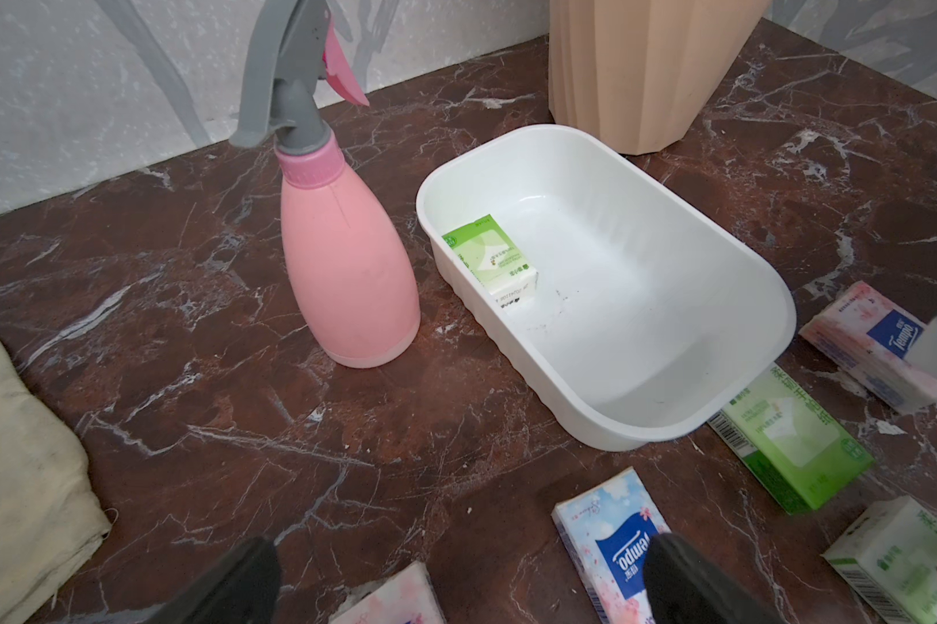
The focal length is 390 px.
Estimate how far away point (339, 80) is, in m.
0.20
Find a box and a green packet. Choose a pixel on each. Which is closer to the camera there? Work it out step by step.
Box: at (862, 331), depth ≈ 26.3 cm
Green packet: at (778, 430), depth ≈ 23.0 cm
Depths: 23.0 < 26.3
Closer: green packet
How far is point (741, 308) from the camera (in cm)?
26.5
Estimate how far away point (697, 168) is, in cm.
39.6
